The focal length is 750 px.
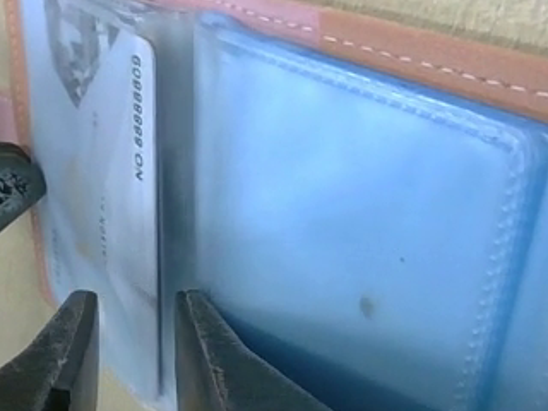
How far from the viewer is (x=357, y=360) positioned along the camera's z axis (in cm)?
11.4

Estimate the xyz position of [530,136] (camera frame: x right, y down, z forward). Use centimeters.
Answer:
(2.7, -0.7, 8.6)

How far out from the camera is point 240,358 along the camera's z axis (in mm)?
104

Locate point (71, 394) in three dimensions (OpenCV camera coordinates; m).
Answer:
(-0.028, 0.026, 0.098)

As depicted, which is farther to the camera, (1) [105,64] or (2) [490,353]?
(1) [105,64]

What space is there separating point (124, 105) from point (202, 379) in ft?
0.191

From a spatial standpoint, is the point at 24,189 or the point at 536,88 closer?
the point at 536,88

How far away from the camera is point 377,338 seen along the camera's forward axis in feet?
0.358

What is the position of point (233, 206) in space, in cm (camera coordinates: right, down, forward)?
(-0.7, 0.0, 12.6)

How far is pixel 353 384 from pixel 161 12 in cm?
7.0

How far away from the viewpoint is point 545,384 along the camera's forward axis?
0.092m

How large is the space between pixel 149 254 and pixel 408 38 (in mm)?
67

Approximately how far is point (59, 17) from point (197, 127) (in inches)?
1.85

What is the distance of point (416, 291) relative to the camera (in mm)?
102

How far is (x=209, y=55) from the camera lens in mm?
122

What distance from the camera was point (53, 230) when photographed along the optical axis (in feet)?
0.599

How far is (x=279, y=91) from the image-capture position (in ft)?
0.367

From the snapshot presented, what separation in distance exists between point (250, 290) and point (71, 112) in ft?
0.199

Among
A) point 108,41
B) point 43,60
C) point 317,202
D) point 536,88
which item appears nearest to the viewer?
point 536,88

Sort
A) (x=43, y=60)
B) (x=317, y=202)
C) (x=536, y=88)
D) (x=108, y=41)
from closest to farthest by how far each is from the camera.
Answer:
(x=536, y=88) → (x=317, y=202) → (x=108, y=41) → (x=43, y=60)

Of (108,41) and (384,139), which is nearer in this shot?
(384,139)

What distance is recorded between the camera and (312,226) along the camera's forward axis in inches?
4.46
